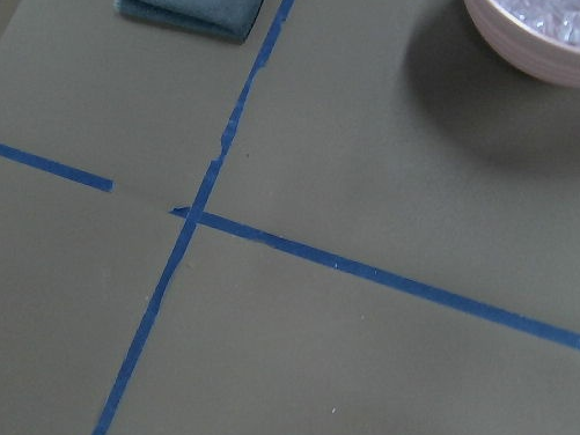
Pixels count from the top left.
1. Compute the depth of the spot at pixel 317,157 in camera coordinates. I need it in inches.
Approximately 15.7in.
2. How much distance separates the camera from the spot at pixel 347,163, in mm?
It's 393mm away.
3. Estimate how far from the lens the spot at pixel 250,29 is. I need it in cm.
Around 43.8cm.
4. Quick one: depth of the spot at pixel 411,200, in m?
Maybe 0.379m.
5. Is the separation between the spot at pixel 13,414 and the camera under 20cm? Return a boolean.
false
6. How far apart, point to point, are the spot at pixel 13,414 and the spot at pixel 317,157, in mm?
~283mm
